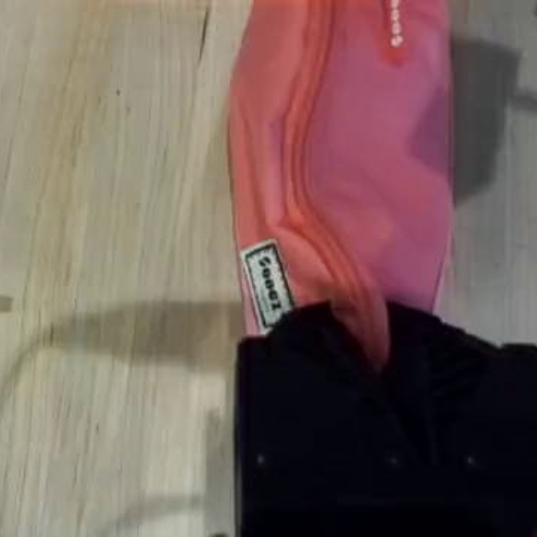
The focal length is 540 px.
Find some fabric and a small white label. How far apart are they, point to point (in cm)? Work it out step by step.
Fabric: pixel (340, 90), depth ≈ 20.0 cm
Small white label: pixel (261, 258), depth ≈ 19.8 cm
Offset in the image plane ≈ 6.8 cm
Depth offset = 20.0 − 19.8 = 0.2 cm
Distance = √(offset in the image plane² + depth offset²) = √(6.8² + 0.2²) = 6.8 cm
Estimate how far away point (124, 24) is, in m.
0.29
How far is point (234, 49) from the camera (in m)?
0.28
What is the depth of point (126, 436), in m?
0.26
